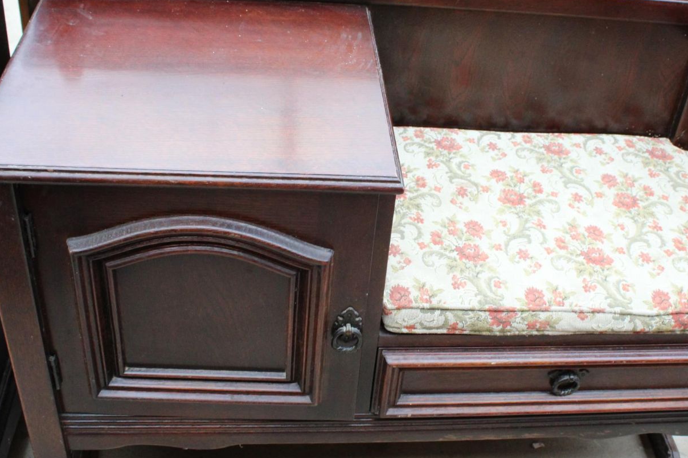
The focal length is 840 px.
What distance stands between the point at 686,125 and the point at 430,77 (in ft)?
1.83

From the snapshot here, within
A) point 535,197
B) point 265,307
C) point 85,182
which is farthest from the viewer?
point 535,197

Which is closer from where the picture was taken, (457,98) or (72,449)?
(72,449)

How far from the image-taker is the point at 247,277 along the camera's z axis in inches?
48.1

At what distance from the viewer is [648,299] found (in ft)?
4.38

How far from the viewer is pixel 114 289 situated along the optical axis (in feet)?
4.04

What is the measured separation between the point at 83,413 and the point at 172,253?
1.25 feet

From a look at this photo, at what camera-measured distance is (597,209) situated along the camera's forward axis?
1501mm

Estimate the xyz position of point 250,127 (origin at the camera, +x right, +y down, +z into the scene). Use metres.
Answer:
(-0.13, -0.14, 1.16)

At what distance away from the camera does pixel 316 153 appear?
1.12 metres

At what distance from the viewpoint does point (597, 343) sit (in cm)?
137

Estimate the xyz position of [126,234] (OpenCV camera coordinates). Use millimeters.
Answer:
(-287, 7, 1148)

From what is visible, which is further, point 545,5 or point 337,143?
point 545,5

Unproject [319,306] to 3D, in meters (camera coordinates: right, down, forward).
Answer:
(-0.03, 0.11, 1.24)

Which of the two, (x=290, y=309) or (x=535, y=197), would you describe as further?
(x=535, y=197)

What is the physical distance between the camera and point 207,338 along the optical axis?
4.26 ft

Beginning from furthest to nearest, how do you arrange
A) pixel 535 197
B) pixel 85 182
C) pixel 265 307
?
1. pixel 535 197
2. pixel 265 307
3. pixel 85 182

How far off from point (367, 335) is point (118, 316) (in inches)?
14.5

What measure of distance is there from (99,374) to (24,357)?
111 mm

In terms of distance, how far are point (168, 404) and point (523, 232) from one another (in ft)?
2.13

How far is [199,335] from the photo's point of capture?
4.25ft

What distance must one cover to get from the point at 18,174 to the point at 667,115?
4.28ft

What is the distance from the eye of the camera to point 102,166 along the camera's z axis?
3.49ft
